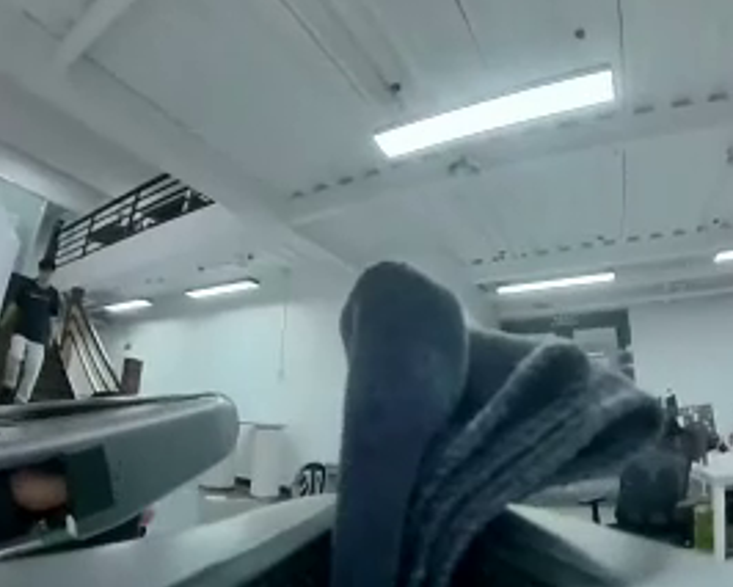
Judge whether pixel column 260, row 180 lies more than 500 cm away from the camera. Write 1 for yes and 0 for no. 0
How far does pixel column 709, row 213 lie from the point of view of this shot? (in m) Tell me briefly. Pixel column 709, row 213 appears at a camera distance of 3.091 m.
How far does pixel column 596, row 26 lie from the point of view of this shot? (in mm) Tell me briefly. In camera coordinates, pixel column 596, row 26 has a depth of 1647 mm.
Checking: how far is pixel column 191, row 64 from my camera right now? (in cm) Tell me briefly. Pixel column 191, row 64 lies at roughly 204.8 cm from the camera.
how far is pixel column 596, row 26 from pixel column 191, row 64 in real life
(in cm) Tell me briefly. The real-world distance between pixel column 191, row 64 and pixel column 596, row 26 is approximately 210.8 cm.
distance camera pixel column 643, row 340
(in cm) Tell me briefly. In this image, the depth of pixel column 643, row 340 is roughly 434.4 cm.
